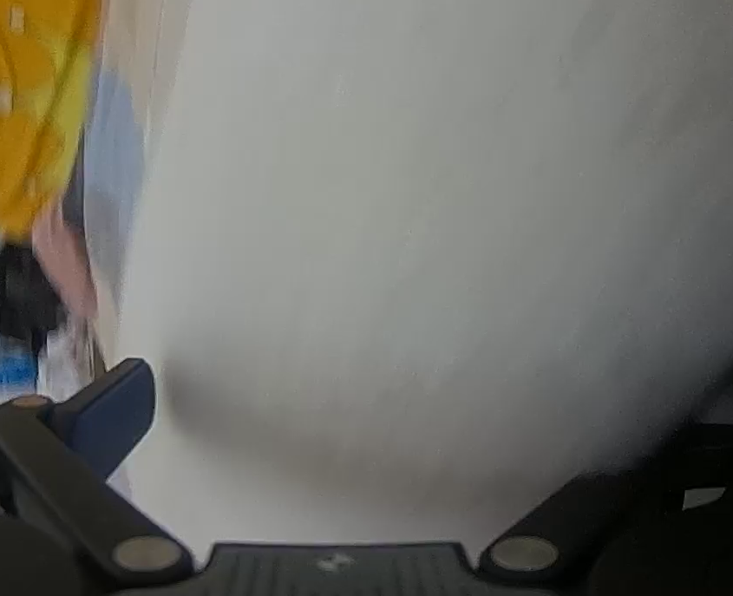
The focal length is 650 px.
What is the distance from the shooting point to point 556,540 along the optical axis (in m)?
0.063

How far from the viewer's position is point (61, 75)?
0.919 m

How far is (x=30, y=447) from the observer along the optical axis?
7.4cm

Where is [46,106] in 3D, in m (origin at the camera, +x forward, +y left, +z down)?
(0.965, 0.548, -0.316)

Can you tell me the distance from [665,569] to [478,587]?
1.9cm

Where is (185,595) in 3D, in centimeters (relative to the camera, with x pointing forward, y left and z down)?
(5.4, 1.6, 2.8)

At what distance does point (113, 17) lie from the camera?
696 millimetres

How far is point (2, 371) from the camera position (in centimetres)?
146.6

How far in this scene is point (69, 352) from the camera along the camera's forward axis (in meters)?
1.333

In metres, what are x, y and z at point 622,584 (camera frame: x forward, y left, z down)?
(0.054, -0.024, 0.028)

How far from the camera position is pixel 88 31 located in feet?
2.855

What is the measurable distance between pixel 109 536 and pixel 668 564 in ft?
0.186

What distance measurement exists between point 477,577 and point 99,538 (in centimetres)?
3.9

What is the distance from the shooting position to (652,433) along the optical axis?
0.086m

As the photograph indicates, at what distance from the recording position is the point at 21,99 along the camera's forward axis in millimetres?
967
